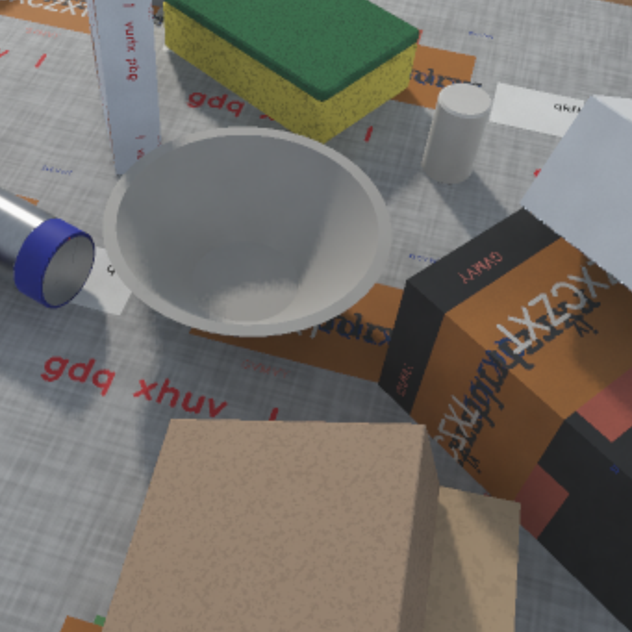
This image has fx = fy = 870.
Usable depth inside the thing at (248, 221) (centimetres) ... 3.3
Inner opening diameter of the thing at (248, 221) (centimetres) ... 9.8
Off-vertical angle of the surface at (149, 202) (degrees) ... 39
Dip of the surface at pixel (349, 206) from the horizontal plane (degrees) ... 52
